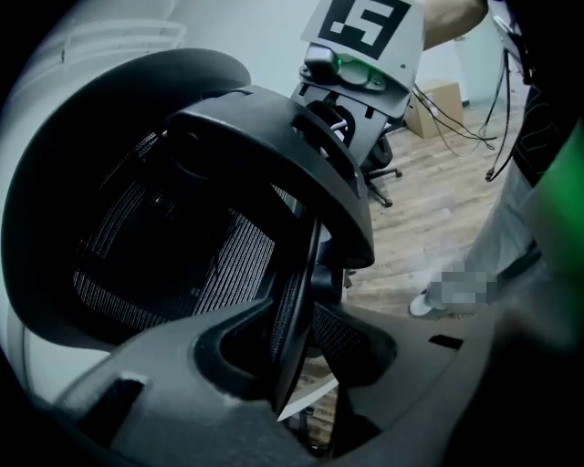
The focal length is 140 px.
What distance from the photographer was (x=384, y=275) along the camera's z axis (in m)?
0.818

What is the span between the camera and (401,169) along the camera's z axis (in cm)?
112.2

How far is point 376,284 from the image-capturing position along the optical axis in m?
0.824

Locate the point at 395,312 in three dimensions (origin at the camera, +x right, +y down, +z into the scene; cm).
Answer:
(62.9, 49.0, 64.8)

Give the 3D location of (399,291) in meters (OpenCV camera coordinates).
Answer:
(0.676, 0.376, 0.699)

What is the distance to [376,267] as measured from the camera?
2.901ft

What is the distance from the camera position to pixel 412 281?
2.201ft

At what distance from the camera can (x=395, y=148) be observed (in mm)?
1307

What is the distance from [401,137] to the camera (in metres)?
1.316

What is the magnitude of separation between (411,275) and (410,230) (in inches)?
13.43

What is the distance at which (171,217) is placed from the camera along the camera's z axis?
538mm

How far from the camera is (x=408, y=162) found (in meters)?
1.099

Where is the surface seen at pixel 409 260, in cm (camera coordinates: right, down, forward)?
(78.7, 19.2, 75.0)
